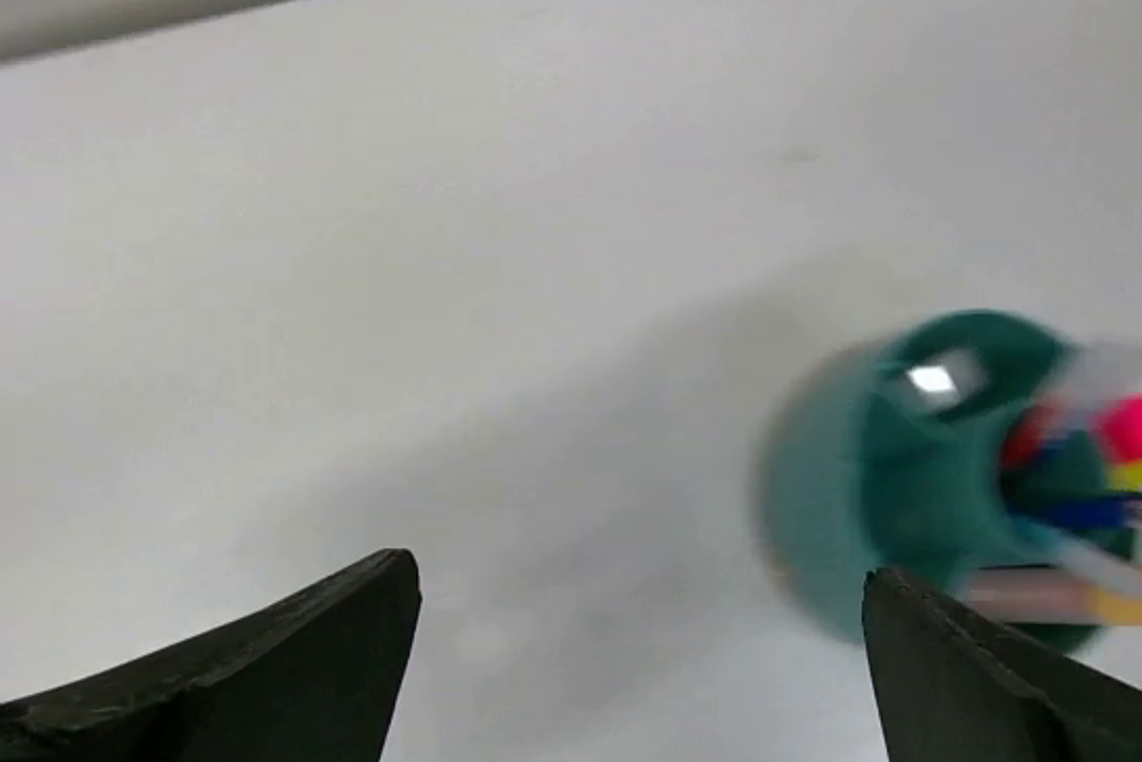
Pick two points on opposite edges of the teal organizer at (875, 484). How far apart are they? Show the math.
True size ≈ 9.6 cm
Edges: (875, 344), (970, 572)
Apparent size = √((970 − 875)² + (572 − 344)²) = 247 px
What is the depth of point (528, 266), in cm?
37.8
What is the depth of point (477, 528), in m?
0.356
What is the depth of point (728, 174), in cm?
41.7
